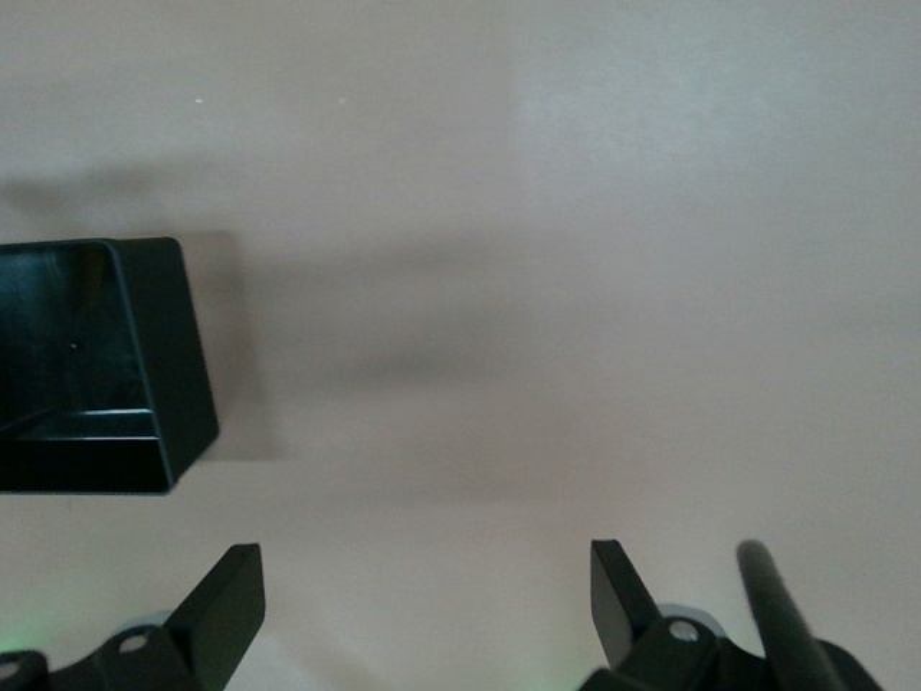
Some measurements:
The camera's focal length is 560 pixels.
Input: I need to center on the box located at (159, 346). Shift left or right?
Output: Left
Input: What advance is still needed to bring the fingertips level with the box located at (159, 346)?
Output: Approximately 34.7 centimeters
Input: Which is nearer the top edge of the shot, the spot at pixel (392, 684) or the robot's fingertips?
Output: The robot's fingertips
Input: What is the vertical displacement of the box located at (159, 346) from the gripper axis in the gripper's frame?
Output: Up by 2.1 centimeters
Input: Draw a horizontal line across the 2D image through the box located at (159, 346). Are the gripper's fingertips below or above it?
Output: Below
